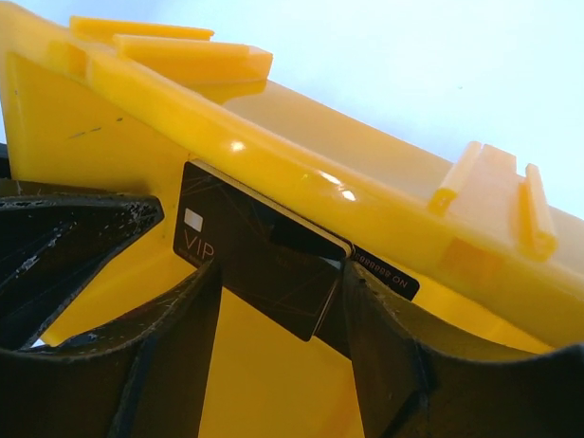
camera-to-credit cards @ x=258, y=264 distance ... 7 inches
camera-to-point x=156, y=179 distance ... 6 inches
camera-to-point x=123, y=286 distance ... 7 inches
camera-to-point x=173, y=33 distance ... 5 inches
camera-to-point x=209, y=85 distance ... 5 inches
